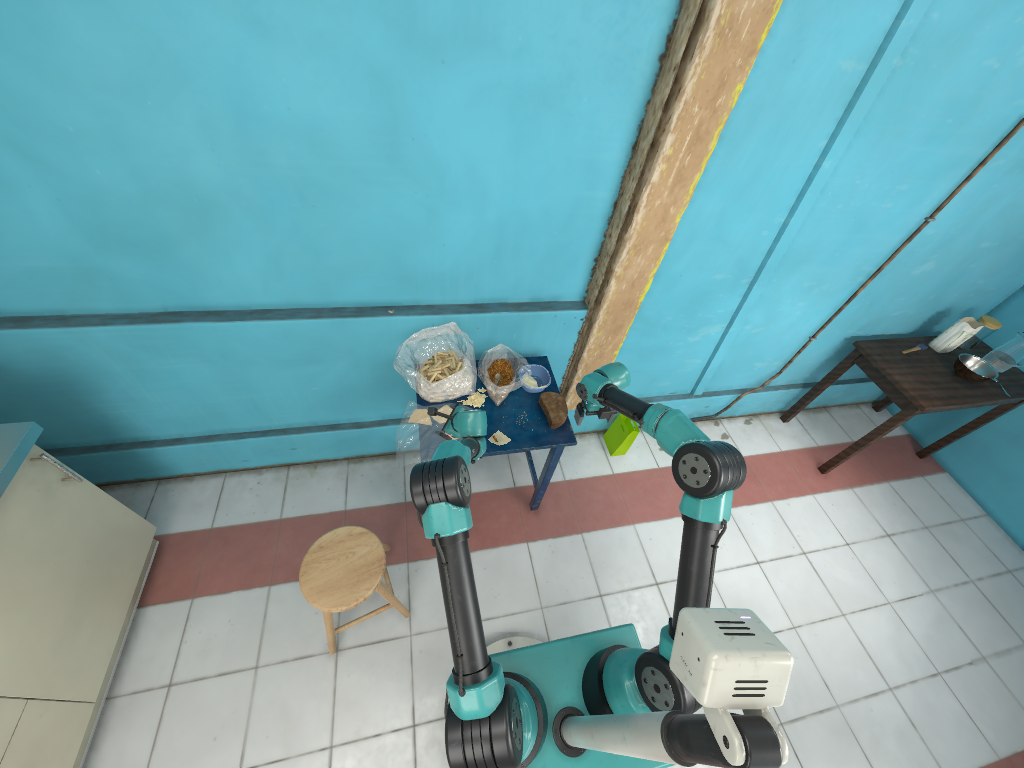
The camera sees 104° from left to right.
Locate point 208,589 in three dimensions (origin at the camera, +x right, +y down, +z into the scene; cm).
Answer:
(-130.4, 88.3, 171.9)

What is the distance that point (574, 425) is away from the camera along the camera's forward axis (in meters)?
2.394

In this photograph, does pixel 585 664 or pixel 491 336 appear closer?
pixel 585 664

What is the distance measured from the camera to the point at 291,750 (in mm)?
1437

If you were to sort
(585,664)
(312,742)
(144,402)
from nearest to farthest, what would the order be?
(585,664), (312,742), (144,402)

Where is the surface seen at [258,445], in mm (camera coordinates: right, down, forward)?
(-1227, 298, 1936)

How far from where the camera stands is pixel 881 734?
1691mm

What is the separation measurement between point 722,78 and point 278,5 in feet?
3.696

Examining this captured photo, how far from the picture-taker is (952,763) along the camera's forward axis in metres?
1.658

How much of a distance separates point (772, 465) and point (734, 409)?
40.5cm

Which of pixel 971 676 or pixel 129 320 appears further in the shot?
pixel 971 676

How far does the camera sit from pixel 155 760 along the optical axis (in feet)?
4.525

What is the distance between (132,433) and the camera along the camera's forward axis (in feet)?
5.770

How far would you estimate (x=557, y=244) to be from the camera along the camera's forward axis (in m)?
1.524

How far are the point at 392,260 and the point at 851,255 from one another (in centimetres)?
200.3

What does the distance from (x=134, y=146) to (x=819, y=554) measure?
3.280 m

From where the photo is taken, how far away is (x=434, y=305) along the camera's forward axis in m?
1.624

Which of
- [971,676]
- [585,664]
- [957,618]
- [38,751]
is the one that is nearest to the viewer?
[585,664]

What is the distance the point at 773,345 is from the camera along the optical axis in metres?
2.237

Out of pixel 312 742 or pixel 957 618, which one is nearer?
pixel 312 742

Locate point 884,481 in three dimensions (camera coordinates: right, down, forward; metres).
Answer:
(2.383, 0.624, 2.558)

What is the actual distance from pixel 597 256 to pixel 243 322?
135.2cm

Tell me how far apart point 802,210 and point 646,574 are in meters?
1.738
